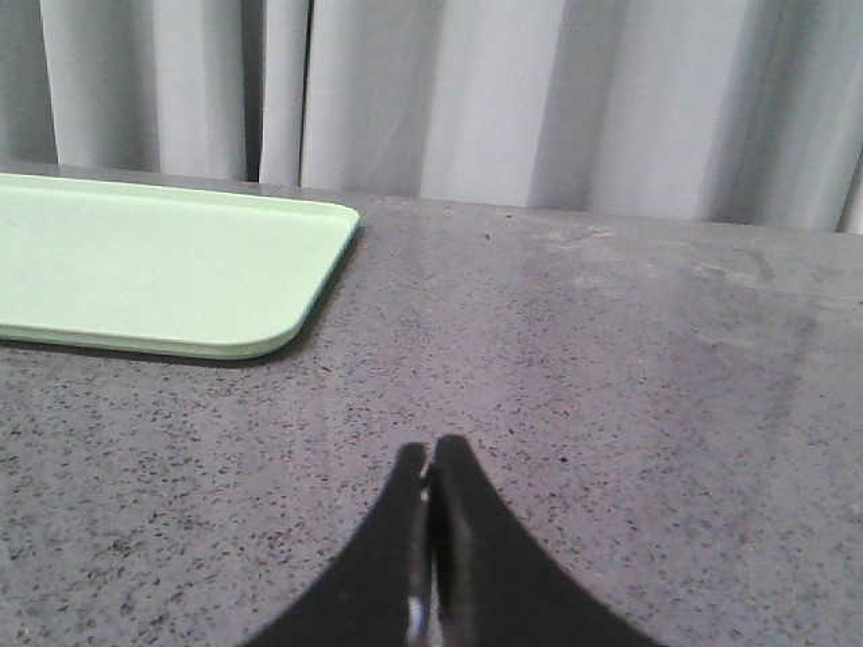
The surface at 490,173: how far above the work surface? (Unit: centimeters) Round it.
3
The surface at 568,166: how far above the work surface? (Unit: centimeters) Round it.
4
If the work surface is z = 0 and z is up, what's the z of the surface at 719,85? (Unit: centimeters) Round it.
12
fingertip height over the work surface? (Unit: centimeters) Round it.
9
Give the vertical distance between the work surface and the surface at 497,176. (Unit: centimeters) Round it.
3
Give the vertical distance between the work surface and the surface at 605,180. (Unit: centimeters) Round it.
3
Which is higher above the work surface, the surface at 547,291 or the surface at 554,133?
surface at 554,133
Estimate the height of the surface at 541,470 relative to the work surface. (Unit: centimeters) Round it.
0
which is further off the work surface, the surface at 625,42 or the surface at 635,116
surface at 625,42
